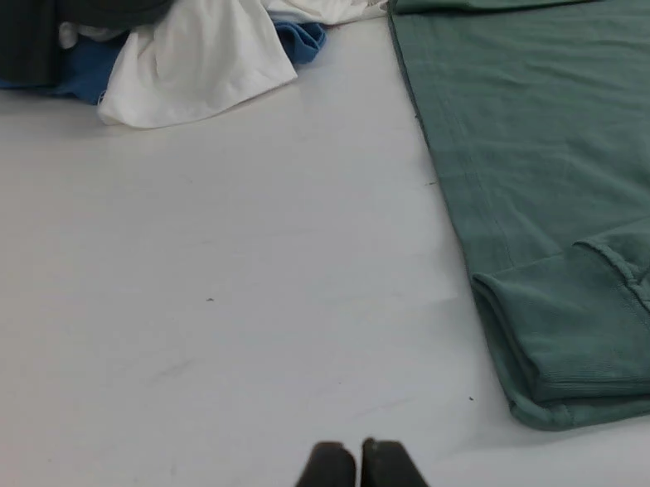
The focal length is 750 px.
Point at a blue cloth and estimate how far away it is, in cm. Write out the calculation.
Location: (303, 38)
Edges: (282, 43), (323, 43)
Apparent size = 323 − 282 = 41 px
Actual size ≈ 3.2 cm
Depth = focal length × actual size ÷ apparent size = 750 × 3.2 ÷ 41 = 58.5 cm
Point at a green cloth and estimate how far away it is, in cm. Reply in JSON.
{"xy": [646, 125], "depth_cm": 43.3}
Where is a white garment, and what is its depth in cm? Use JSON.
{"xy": [200, 60], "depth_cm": 53.6}
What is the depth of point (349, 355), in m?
0.33
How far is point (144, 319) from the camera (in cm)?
36.6
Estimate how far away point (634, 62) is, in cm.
49.8
